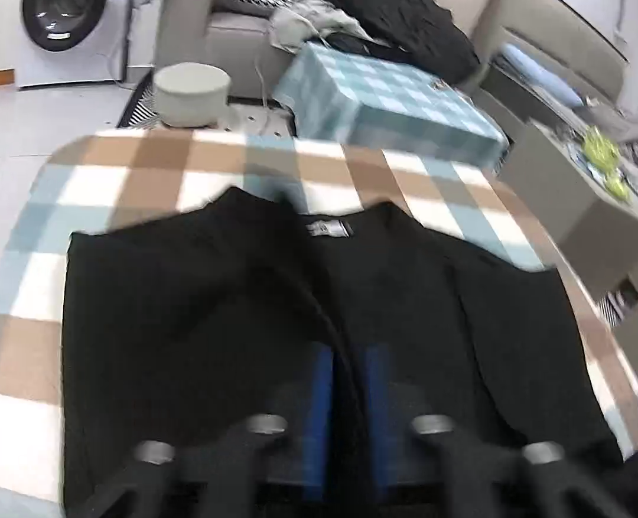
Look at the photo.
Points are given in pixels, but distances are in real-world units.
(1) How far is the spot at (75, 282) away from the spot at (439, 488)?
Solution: approximately 29.1 cm
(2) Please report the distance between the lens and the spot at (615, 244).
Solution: approximately 81.0 cm
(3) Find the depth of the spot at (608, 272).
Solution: approximately 89.0 cm
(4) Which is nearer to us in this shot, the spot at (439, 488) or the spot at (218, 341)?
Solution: the spot at (439, 488)
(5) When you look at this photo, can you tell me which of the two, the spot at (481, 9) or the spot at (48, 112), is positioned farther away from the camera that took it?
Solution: the spot at (481, 9)
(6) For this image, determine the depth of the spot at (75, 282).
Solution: approximately 25.0 cm
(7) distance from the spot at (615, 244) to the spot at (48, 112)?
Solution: approximately 239.4 cm
